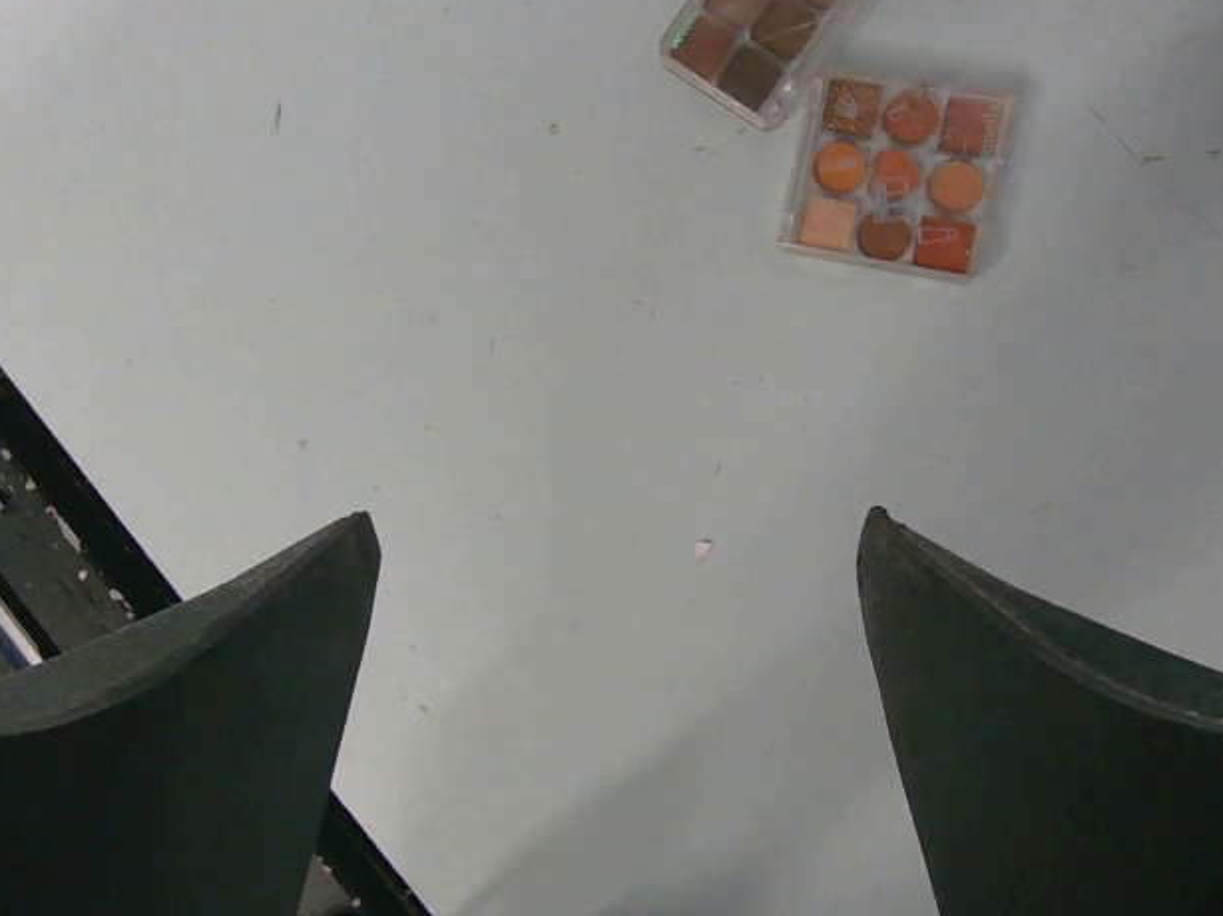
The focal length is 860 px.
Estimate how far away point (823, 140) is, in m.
0.310
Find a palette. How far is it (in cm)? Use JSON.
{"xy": [899, 148], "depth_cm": 30.7}
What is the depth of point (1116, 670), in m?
0.082
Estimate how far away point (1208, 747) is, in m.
0.061
